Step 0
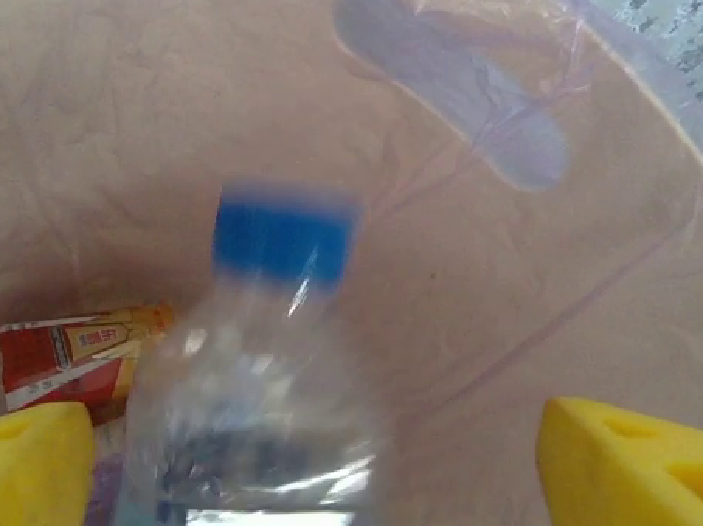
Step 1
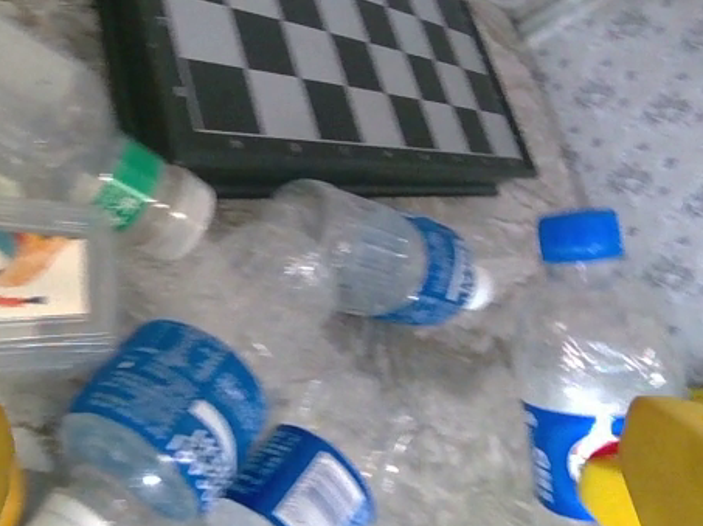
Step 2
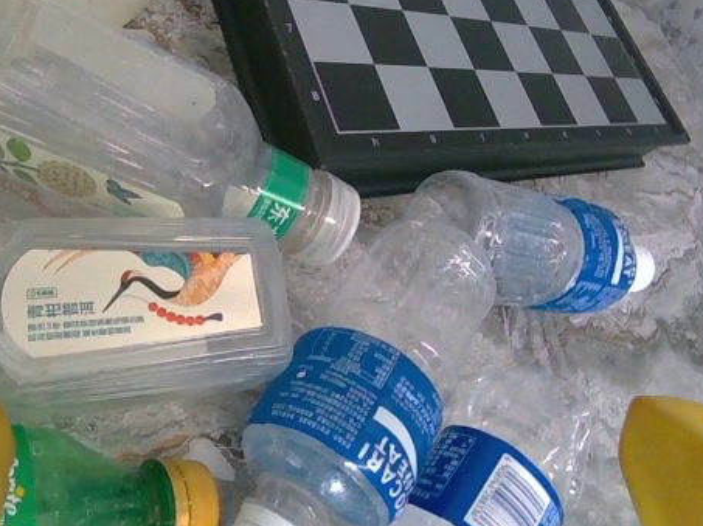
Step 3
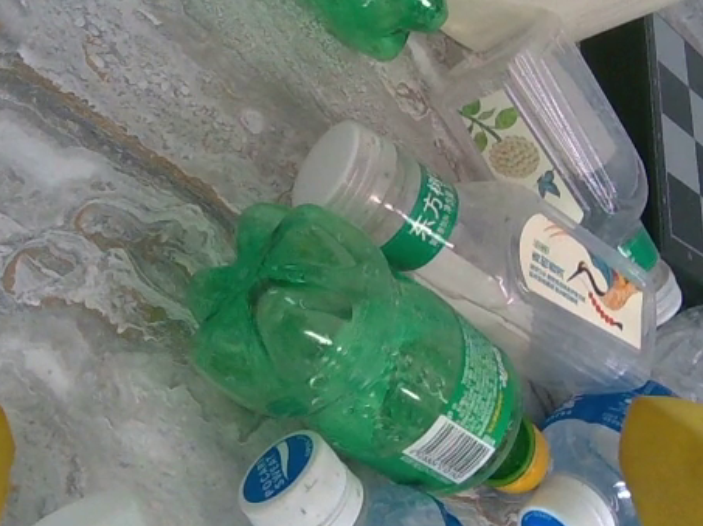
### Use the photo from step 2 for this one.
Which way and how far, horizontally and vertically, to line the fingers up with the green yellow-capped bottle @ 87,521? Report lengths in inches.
2.4 inches to the left; 3.0 inches down.

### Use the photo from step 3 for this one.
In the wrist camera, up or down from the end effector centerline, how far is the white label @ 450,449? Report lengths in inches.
2.9 inches down.

